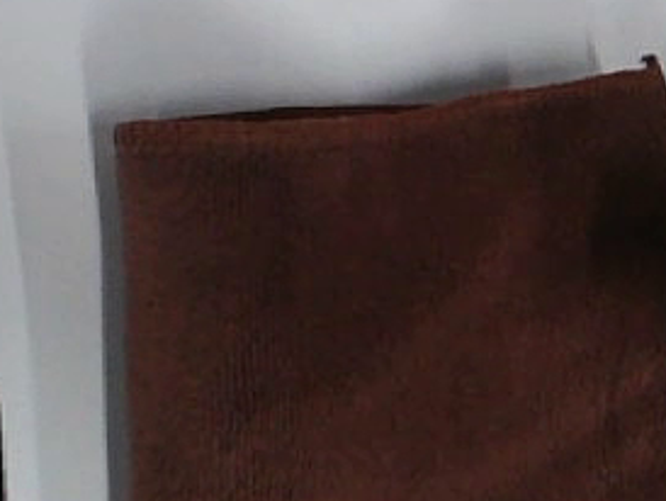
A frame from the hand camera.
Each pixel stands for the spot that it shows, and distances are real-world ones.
The estimated distance from point [207, 154] to point [387, 494] is 3.4in.
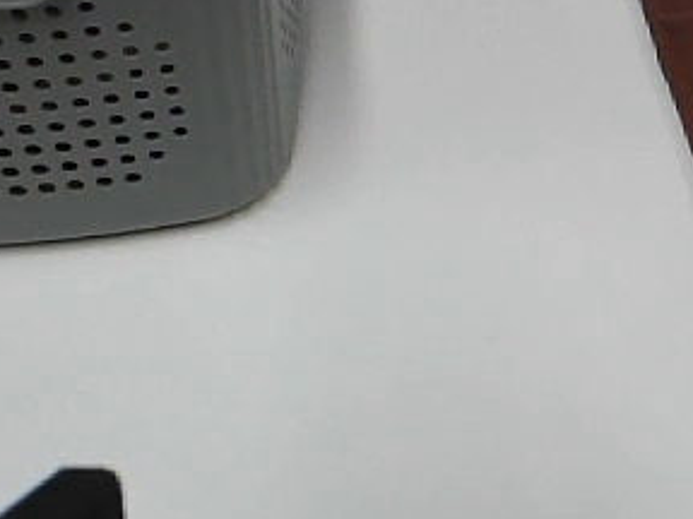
The estimated distance from point [8, 397] to point [525, 349] is 7.4in.
